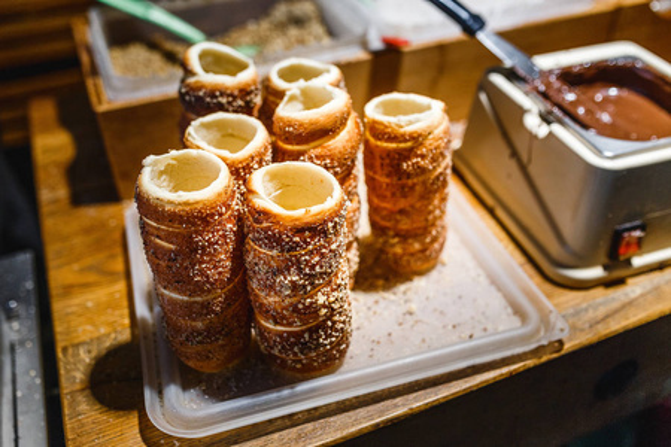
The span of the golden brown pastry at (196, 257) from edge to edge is 62 mm.
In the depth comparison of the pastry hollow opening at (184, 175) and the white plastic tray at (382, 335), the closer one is the pastry hollow opening.
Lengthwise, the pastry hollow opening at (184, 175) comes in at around 57 mm.
